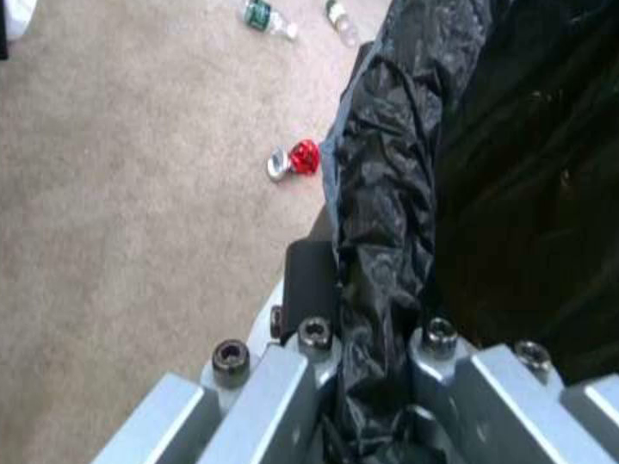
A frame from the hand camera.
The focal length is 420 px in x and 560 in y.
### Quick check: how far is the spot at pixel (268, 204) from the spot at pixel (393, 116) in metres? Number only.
0.751

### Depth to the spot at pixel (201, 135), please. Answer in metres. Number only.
0.880

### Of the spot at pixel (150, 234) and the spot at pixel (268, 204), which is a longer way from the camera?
spot at pixel (268, 204)

